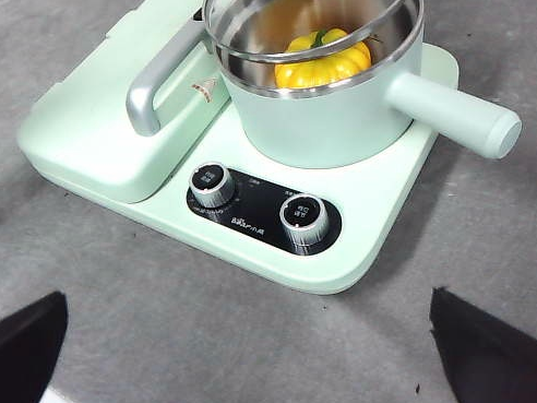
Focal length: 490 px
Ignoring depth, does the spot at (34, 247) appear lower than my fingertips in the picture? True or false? false
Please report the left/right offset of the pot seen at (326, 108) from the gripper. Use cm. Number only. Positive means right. +5.4
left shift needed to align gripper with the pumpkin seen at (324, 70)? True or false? false
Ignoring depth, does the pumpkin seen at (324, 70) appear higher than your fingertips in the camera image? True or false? true
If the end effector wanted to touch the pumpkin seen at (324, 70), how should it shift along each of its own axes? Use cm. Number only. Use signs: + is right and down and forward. [+5.4, -2.4, +25.0]
